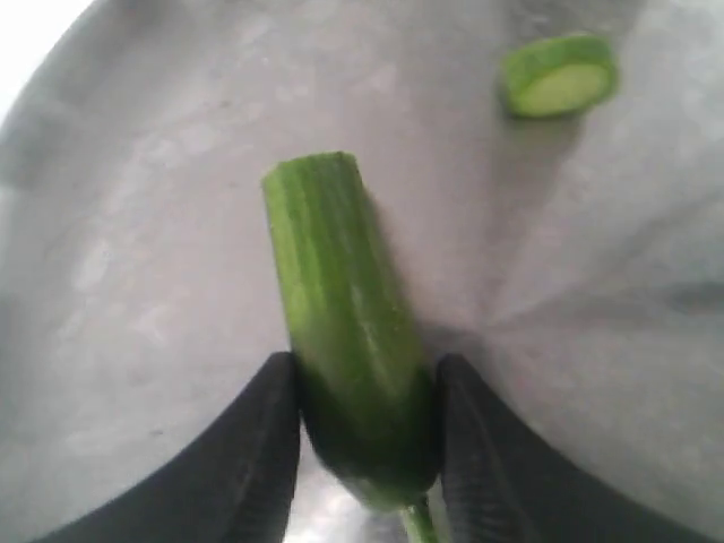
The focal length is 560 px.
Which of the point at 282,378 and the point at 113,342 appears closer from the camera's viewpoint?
the point at 282,378

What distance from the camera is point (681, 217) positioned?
133mm

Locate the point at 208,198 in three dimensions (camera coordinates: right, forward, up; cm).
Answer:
(-4.2, 15.5, 1.3)

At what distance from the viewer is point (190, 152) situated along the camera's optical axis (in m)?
0.159

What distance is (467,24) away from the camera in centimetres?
15.2

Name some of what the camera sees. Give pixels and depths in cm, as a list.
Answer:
- steel plate [158, 225]: 15.6 cm
- green vegetable [338, 306]: 11.4 cm
- cut slice [561, 78]: 12.9 cm

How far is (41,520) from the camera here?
141 mm

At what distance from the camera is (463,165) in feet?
0.475

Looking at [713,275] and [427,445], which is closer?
[427,445]

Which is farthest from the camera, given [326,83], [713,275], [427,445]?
[326,83]

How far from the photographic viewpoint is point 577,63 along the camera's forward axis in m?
0.125

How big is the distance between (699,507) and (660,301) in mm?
45

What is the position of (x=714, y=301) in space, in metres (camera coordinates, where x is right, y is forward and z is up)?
(0.081, 0.129, -0.013)

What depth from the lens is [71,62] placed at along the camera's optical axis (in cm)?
16.7

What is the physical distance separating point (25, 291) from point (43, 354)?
0.018 metres

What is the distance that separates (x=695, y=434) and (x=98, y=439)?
143mm

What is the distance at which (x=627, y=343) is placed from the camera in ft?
0.426

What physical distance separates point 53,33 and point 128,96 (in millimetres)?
36
